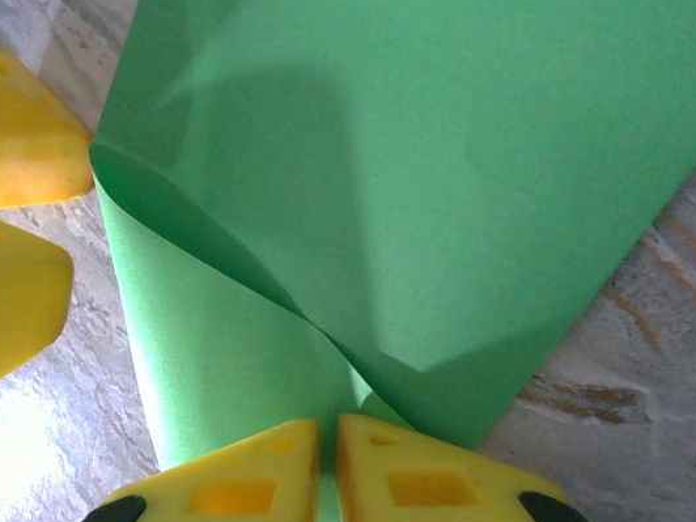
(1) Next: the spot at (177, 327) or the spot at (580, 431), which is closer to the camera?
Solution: The spot at (580, 431).
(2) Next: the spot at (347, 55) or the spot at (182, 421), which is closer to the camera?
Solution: The spot at (347, 55).
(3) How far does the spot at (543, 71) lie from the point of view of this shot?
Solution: 7.2 centimeters.
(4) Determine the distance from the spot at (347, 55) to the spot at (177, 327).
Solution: 6.2 centimeters.
